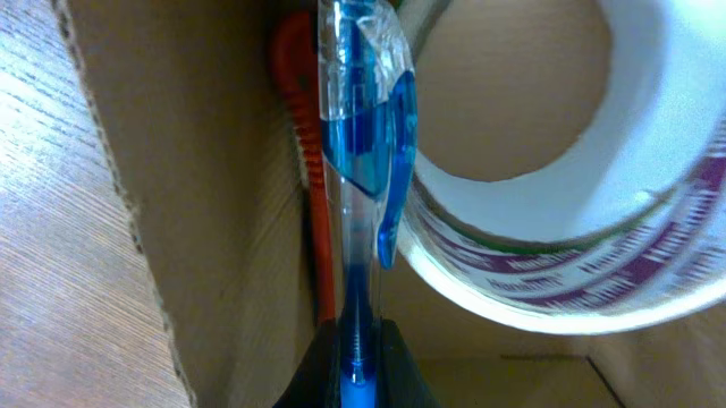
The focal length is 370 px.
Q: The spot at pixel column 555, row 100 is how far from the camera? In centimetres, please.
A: 13.5 centimetres
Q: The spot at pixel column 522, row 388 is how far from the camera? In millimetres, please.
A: 178 millimetres
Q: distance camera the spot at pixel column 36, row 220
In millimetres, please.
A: 168 millimetres
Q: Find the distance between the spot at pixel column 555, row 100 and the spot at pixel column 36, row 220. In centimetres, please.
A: 22.8 centimetres
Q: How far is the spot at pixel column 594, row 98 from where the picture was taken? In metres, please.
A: 0.134 metres
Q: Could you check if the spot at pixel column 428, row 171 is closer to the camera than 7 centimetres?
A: no
